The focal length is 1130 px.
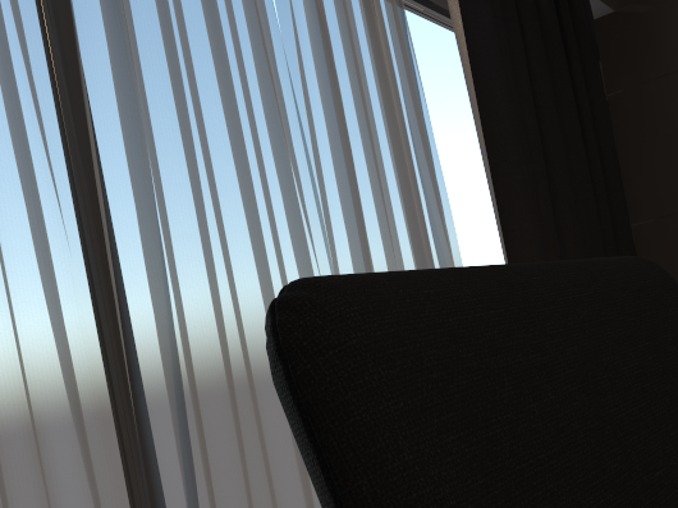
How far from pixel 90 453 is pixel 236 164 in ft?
3.52

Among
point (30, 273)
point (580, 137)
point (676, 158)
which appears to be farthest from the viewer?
point (676, 158)

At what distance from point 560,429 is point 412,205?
12.5 feet

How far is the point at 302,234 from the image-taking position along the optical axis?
11.3 feet

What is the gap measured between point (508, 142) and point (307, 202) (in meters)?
1.01

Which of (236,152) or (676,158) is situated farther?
(676,158)

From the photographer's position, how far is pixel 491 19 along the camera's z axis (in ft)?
14.2

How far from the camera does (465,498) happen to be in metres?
0.34

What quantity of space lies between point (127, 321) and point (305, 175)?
3.38 ft

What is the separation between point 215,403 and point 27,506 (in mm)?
690

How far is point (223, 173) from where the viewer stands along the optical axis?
324 cm

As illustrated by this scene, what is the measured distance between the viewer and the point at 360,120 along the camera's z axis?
401 centimetres

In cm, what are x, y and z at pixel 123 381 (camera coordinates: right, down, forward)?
(-49, 29, 264)

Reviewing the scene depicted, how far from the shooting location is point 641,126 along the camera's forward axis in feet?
18.7

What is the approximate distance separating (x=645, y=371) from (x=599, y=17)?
5878 millimetres

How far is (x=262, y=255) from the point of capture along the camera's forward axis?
322 centimetres

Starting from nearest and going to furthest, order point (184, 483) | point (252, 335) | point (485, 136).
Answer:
point (184, 483) < point (252, 335) < point (485, 136)

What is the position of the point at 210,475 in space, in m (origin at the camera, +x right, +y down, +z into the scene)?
(-0.32, 0.55, 2.82)

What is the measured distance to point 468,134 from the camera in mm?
5221

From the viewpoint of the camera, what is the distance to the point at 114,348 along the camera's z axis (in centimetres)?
264

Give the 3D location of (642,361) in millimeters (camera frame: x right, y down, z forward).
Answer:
(138, 49, 499)
